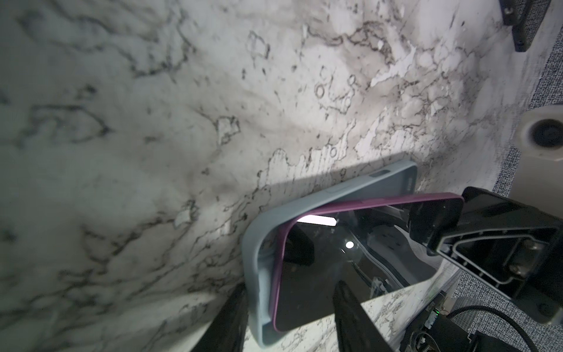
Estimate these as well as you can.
How far off are the gripper fingertips from the phone case at <256, 253>? Answer in meters. A rough figure will do. Leave out the unit.
0.03
